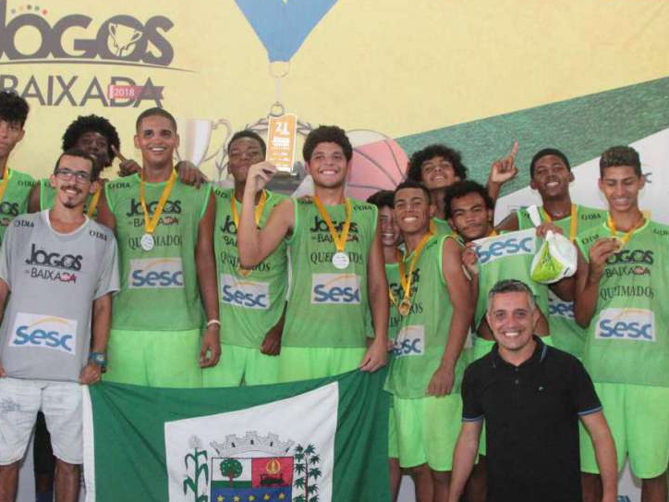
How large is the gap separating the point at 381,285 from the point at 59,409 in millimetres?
1651

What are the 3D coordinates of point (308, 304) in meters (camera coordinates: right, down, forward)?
(-0.13, 0.27, 4.41)

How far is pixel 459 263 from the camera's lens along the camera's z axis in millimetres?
4386

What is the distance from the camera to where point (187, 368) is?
14.3ft

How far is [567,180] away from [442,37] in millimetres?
1488

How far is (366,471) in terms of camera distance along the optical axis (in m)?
4.36

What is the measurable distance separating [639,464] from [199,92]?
11.4ft

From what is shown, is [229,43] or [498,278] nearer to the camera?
[498,278]

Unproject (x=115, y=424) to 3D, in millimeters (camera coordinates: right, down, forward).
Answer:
(-1016, 805, 4061)

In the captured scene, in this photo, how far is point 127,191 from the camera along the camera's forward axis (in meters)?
4.52

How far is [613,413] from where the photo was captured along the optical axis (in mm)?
4325

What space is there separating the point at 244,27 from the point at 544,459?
3613 millimetres

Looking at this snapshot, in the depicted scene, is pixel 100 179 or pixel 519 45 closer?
pixel 100 179

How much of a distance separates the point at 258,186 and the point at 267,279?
611 mm

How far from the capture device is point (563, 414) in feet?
11.1

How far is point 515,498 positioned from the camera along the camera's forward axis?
11.0 ft

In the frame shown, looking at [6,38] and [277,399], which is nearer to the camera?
[277,399]

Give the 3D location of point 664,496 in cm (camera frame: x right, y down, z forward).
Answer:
(159, 119, 438)

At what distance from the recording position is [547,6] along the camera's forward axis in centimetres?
596

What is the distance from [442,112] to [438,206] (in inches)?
42.5

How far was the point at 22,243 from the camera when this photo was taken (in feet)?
13.1
